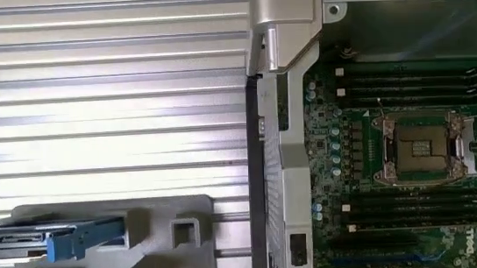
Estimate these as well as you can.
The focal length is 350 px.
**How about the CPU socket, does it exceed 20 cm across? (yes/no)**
No

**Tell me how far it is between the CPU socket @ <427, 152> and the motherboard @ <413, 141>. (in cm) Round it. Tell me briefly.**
approx 2 cm

